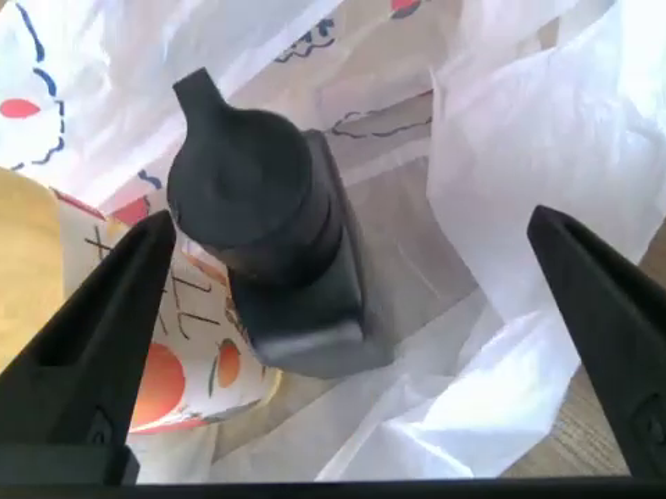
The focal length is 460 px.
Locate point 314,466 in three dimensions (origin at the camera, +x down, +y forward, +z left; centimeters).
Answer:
(8.3, 17.3, 0.7)

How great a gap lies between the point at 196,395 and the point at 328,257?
6.7 centimetres

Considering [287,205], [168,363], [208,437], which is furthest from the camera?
[208,437]

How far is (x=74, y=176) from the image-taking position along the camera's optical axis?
0.656 ft

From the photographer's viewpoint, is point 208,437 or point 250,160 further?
point 208,437

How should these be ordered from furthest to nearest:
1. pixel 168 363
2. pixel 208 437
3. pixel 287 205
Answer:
pixel 208 437
pixel 168 363
pixel 287 205

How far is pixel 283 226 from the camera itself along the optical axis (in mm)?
91

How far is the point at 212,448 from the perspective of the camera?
180 millimetres

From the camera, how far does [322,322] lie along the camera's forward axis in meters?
0.118

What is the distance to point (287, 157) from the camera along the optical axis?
3.70 inches

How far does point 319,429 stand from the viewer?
175 mm

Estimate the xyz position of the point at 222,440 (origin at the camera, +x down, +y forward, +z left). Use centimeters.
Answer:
(7.7, 18.1, 4.5)

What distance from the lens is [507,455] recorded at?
162mm

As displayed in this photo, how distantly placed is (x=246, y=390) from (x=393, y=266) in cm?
7.8

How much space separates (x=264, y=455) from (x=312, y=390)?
0.031 metres

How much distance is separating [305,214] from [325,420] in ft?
0.365

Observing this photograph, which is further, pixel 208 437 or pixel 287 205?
pixel 208 437

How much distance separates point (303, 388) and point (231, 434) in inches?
1.36

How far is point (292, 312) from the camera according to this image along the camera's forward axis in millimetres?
119

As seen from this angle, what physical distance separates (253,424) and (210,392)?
1.61 inches

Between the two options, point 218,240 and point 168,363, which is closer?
point 218,240

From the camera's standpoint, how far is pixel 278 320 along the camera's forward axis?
11.9cm

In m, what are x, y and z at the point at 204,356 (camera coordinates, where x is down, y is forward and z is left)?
(0.034, 0.141, 0.040)
